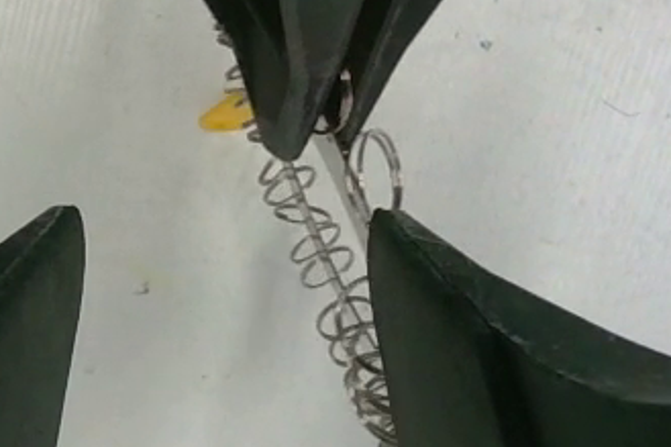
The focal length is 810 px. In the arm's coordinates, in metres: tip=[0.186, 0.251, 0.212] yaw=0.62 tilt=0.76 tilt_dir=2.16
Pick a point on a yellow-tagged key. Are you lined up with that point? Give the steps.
Yellow-tagged key: at (231, 113)
Where the gripper would land if it went straight down: (212, 114)
Error right in the picture ≈ 0.009 m
Error up in the picture ≈ 0.000 m
Picture right, in the arm's axes = (cos(yaw), sin(yaw)) = (cos(0.62), sin(0.62)) = (0.814, 0.581)
Picture up, in the arm's axes = (-sin(yaw), cos(yaw)) = (-0.581, 0.814)
Move = error right · picture right + error up · picture up = 0.009 · (0.814, 0.581) + 0.000 · (-0.581, 0.814) = (0.007, 0.005) m
Goal = tip + move = (0.186, 0.251) + (0.007, 0.005) = (0.193, 0.256) m
Distance to move = √(0.007² + 0.005²) = 0.009 m
Lined up (within 0.02 m)? 0.009 < 0.02, so yes
